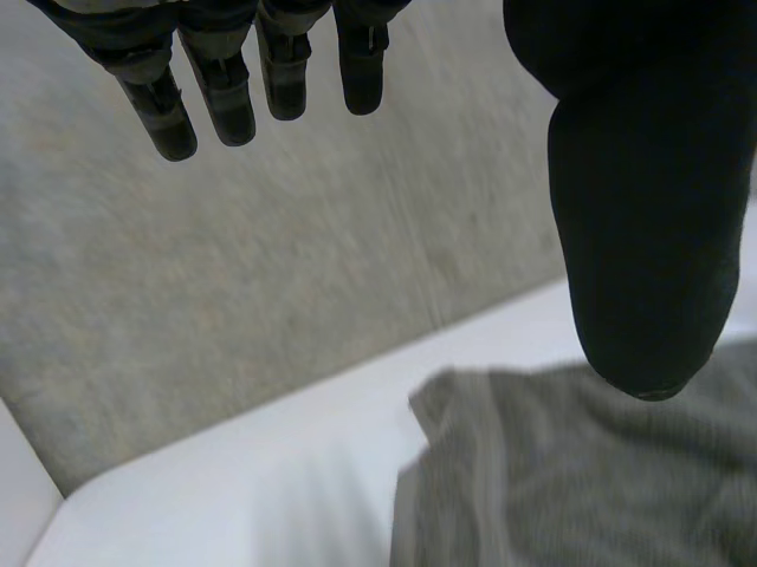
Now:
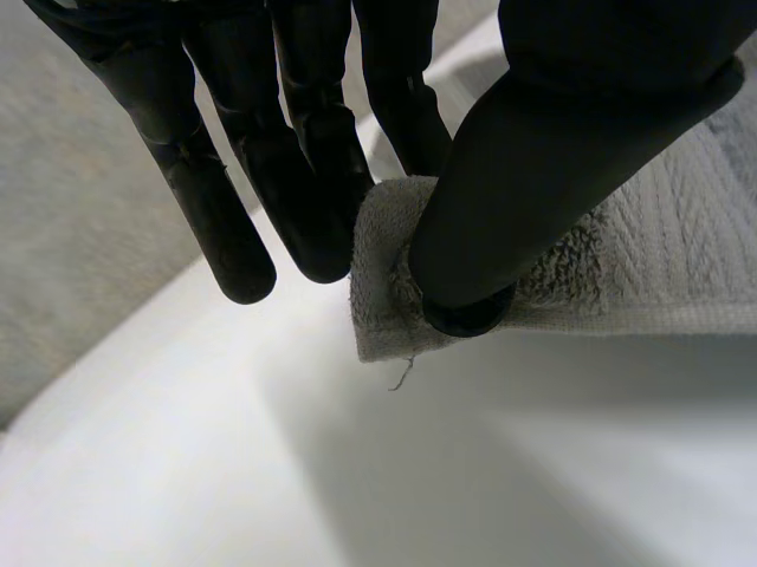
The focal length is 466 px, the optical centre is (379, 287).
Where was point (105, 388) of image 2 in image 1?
[148, 507]
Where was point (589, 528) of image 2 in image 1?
out of view
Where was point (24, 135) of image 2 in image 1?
[175, 291]
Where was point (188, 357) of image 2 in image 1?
[214, 520]
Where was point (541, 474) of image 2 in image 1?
out of view
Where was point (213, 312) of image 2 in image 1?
[246, 483]
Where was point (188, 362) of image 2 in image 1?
[212, 525]
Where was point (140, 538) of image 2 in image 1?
out of view
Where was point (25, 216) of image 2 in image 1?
[151, 344]
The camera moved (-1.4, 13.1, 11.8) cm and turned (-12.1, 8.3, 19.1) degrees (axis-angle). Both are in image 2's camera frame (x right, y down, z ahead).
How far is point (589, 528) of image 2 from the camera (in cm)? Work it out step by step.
In image 1: out of view, so can't triangulate
Depth by eye ≈ 12.8 cm
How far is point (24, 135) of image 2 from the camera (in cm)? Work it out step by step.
In image 1: (175, 291)
Lens distortion: small
With the camera's turn undone = (175, 291) rotated by (12.1, -8.3, -19.1) degrees = (85, 274)
Parallax in y = 274 − 135 = 139 px
Pixels from centre = 274 − 287 = -13 px
Depth = (focal length × move down − pixels from centre × move ahead) / parallax = (466 × 13.1 − (-13) × 11.8) / 139 = (6104.6 − (-153.4)) / 139 = 6258 / 139 = 45.0 cm
